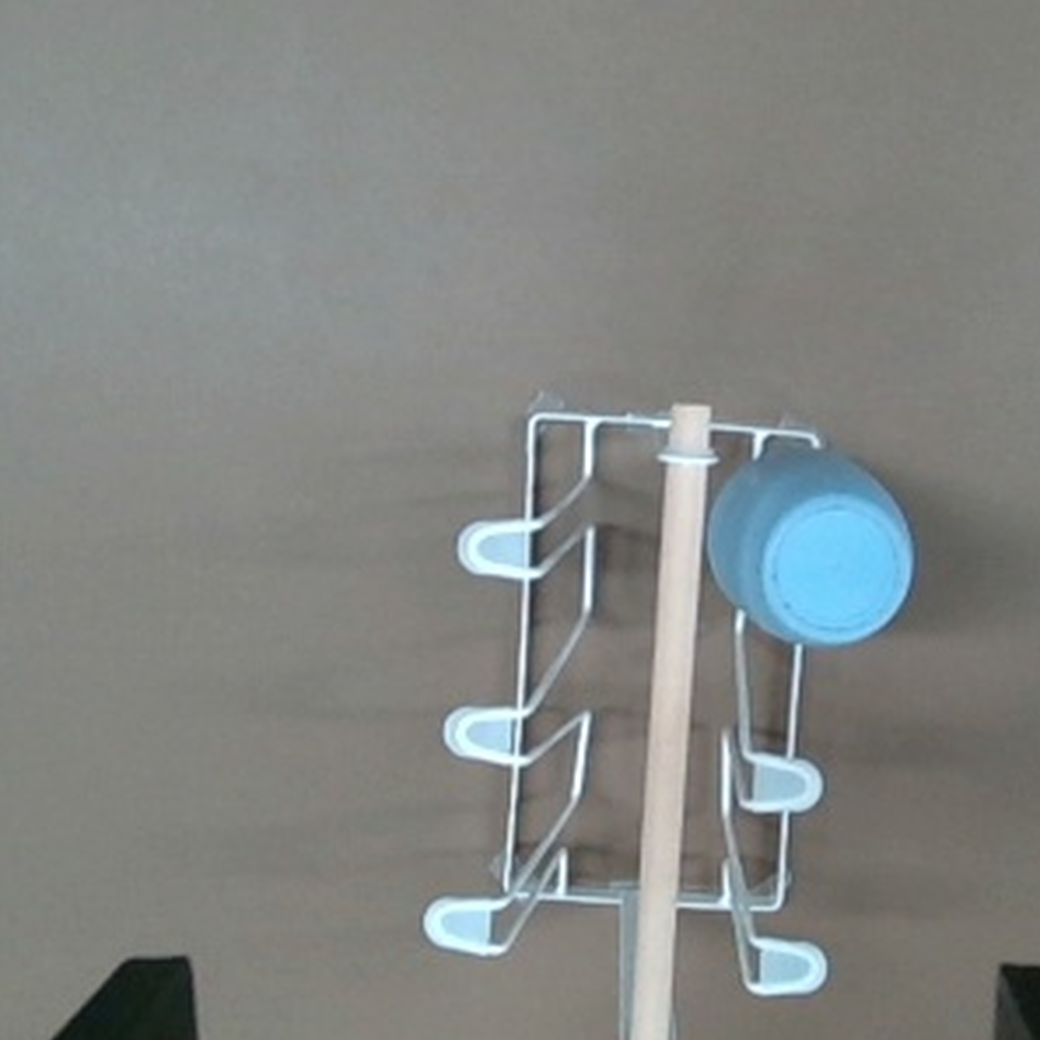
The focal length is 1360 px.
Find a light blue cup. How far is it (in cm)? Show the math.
Pixel: (814, 555)
Endpoints: (748, 610), (877, 481)
Span in pixels = √((877 - 748)² + (610 - 481)²) = 182 px
Actual span ≈ 6.4 cm
Depth = focal length × actual span / span in pixels = 1360 × 6.4 / 182 = 47.8 cm
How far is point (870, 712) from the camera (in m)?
0.644
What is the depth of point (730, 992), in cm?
66.1
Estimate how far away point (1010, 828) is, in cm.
65.3
